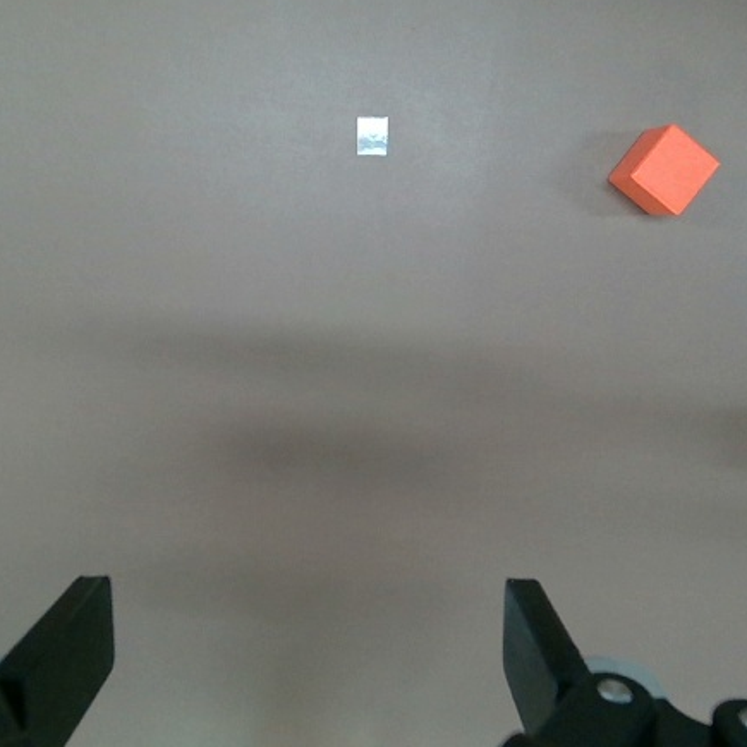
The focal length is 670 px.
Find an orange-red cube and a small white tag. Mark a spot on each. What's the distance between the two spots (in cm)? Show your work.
Orange-red cube: pixel (665, 170), depth: about 49.8 cm
Small white tag: pixel (371, 127), depth: about 53.6 cm
Offset across the image: about 22.4 cm
Depth offset = 53.6 - 49.8 = 3.8 cm
Straight-line distance = sqrt(offset across the image^2 + depth offset^2) = sqrt(22.4^2 + 3.8^2) = 22.7 cm
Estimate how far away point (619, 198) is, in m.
0.548
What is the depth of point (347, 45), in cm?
52.4
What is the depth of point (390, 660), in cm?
62.8
